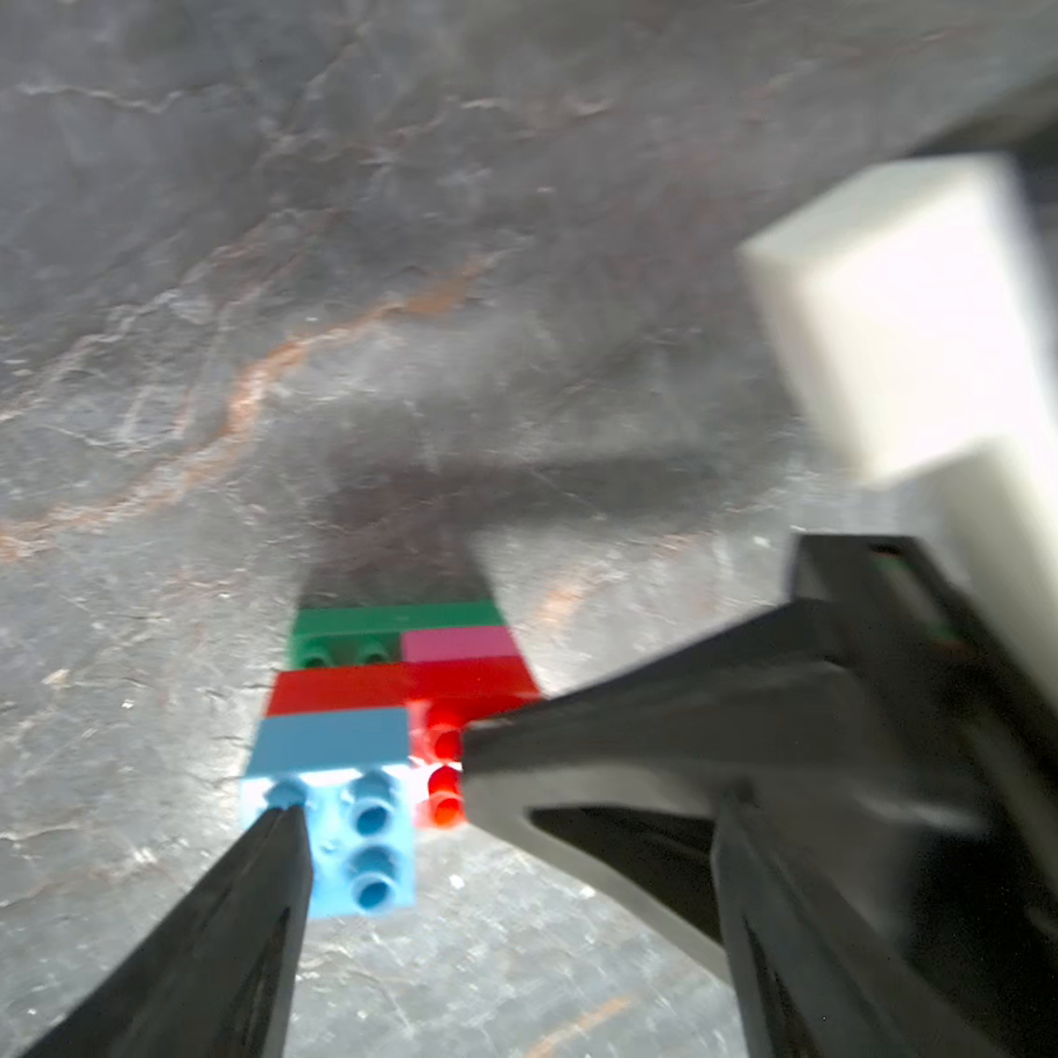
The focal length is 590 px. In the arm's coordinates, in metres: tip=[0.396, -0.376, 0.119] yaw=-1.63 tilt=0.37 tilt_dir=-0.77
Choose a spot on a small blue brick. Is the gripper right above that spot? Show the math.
Small blue brick: pixel (353, 825)
Going straight down, the gripper lands at: (459, 721)
Gap right in the picture ≈ -0.024 m
Gap up in the picture ≈ -0.008 m
Picture right, in the arm's axes = (cos(yaw), sin(yaw)) = (cos(-1.63), sin(-1.63)) = (-0.059, -0.998)
Picture up, in the arm's axes = (-sin(yaw), cos(yaw)) = (0.998, -0.059)
Move = gap right · picture right + gap up · picture up = -0.024 · (-0.059, -0.998) + (-0.008) · (0.998, -0.059) = (-0.007, 0.024) m
Goal = tip + move = (0.396, -0.376) + (-0.007, 0.024) = (0.389, -0.352) m
Length of the move = √((-0.007)² + 0.024²) = 0.025 m
Lined up (within 0.02 m)? 0.025 ≥ 0.02, so no
